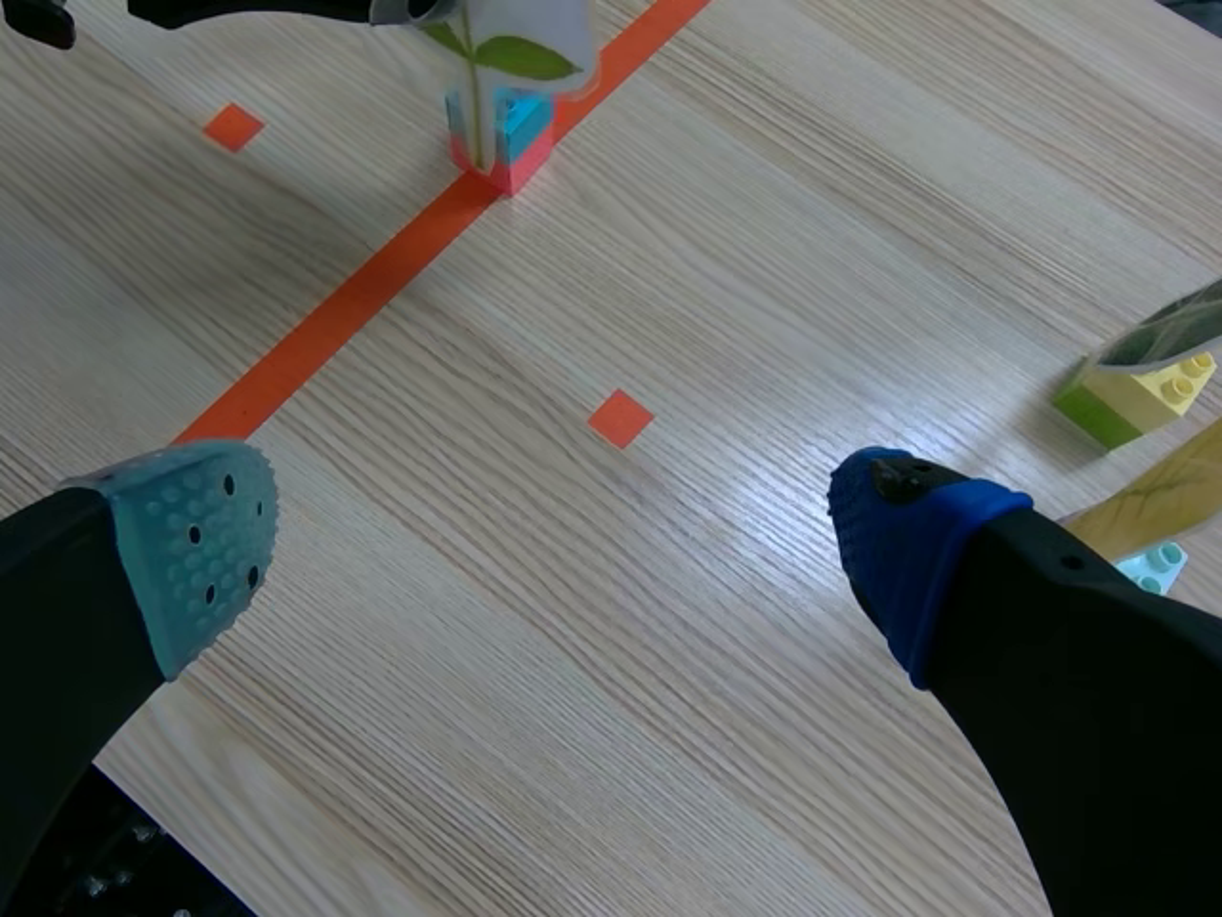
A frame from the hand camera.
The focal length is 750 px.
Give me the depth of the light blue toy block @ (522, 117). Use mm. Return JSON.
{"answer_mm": 309}

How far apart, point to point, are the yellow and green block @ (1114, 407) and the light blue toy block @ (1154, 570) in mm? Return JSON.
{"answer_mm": 72}

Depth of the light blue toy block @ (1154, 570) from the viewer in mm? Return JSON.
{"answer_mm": 283}

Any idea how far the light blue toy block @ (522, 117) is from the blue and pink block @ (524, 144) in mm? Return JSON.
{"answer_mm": 15}

